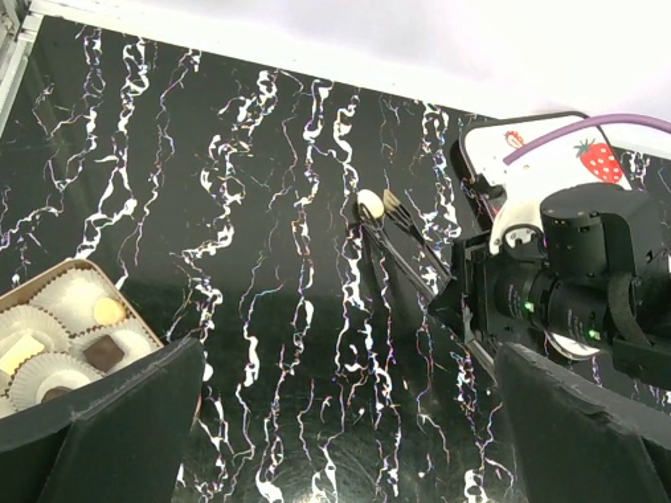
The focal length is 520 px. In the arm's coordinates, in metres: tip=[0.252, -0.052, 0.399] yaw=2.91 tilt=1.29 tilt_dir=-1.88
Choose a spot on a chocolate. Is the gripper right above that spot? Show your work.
Chocolate: pixel (103, 354)
Going straight down, the gripper lands at: (240, 465)
Gap right in the image ~ -0.135 m
Gap up in the image ~ 0.090 m
Image right, in the arm's axes = (cos(yaw), sin(yaw)) = (cos(2.91), sin(2.91)) = (-0.973, 0.230)
Image up, in the arm's axes = (-sin(yaw), cos(yaw)) = (-0.230, -0.973)
Move = gap right * image right + gap up * image up = -0.135 * (-0.973, 0.230) + 0.090 * (-0.230, -0.973) = (0.111, -0.119) m
Goal = tip + move = (0.252, -0.052) + (0.111, -0.119) = (0.363, -0.171) m
Distance to move = sqrt(0.111**2 + (-0.119)**2) = 0.163 m
Lined up (within 0.02 m)? 0.163 >= 0.02, so no
